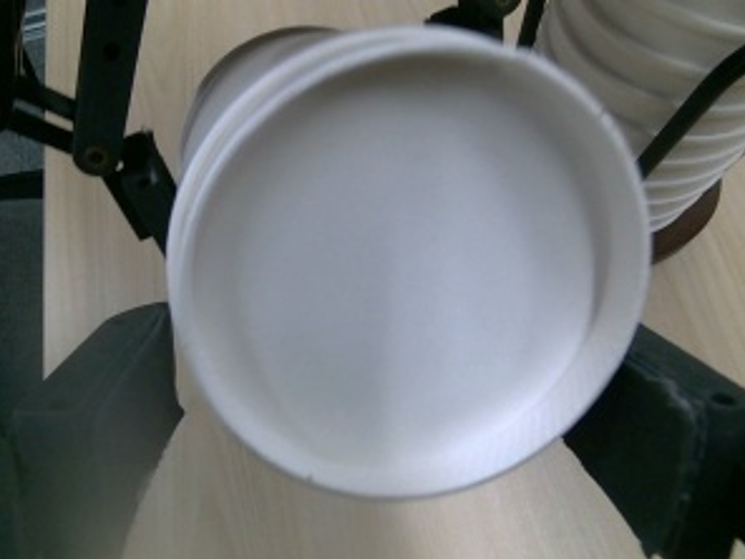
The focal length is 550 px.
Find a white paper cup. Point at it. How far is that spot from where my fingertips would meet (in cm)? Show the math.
Where the fingertips would meet: pixel (357, 333), depth ≈ 11.2 cm
White paper cup: pixel (408, 245), depth ≈ 7.9 cm
Forward = object depth − fingertip depth = 7.9 − 11.2 = -3.3 cm
Right of the fingertips ≈ 0.5 cm
Down from the fingertips ≈ -1.5 cm
Total distance = √(forward² + right² + down²) = √((-3.3)² + 0.5² + (-1.5)²) = 3.7 cm
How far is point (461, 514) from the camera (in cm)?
22.2
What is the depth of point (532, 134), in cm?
7.3
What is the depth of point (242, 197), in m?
0.073
